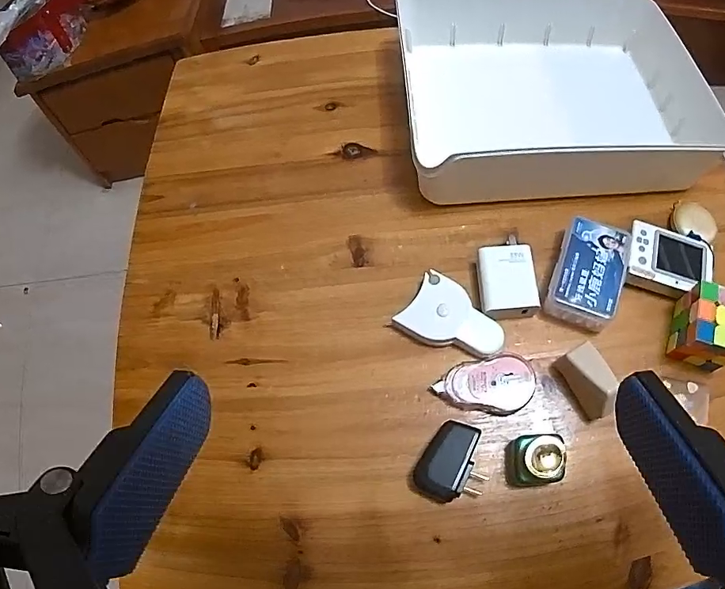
What's the range from the camera to the white charger? If it isn't there, say not visible.

Approximately 369 mm

Depth of the pink tape dispenser from the viewer? If it isn't there, say not visible.

Approximately 351 mm

What's the distance to the point at <574, 349> from the camera position?

Approximately 338 mm

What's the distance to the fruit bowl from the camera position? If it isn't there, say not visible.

not visible

